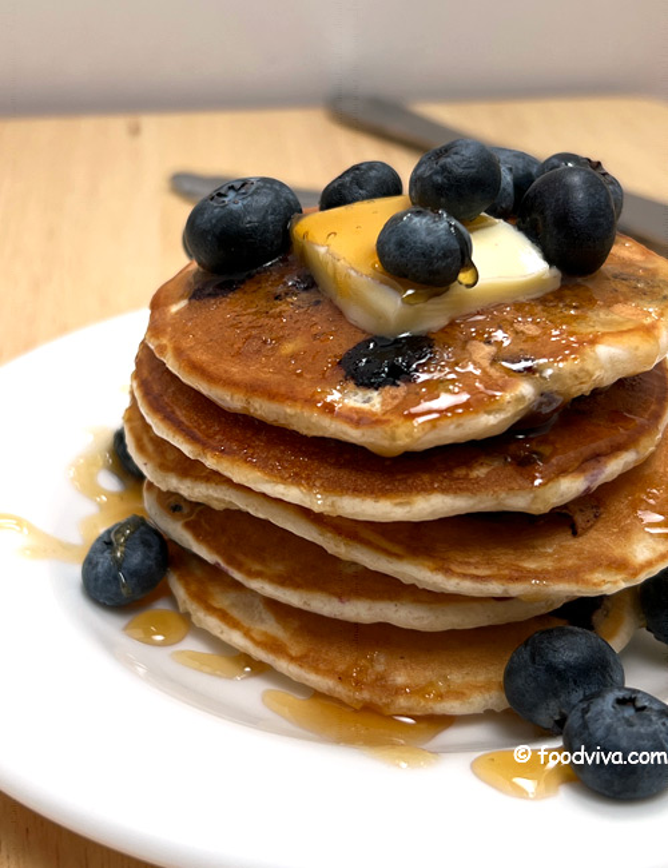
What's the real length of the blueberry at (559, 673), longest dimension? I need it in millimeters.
17
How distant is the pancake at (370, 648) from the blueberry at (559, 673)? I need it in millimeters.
33
